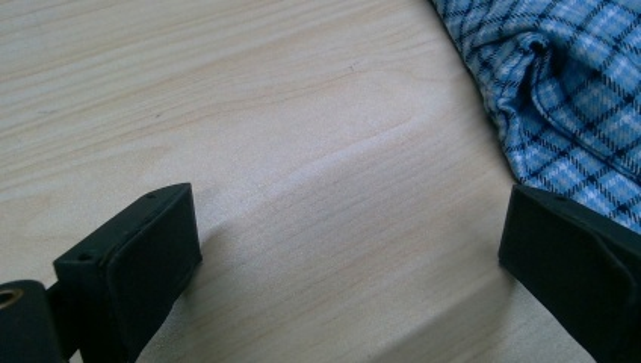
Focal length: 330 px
How far from the camera would you say the spot at (x=174, y=242) is? 0.075 meters
How far from the camera would you say the spot at (x=505, y=148) is? 0.108 meters
How far from the camera would you say the spot at (x=620, y=133) is? 0.093 meters
How far from the camera would you say the spot at (x=216, y=130) is? 0.118 meters
How far from the camera would you say the spot at (x=124, y=182) is? 0.108 meters
How far from the camera would you say the spot at (x=554, y=338) is? 0.087 meters
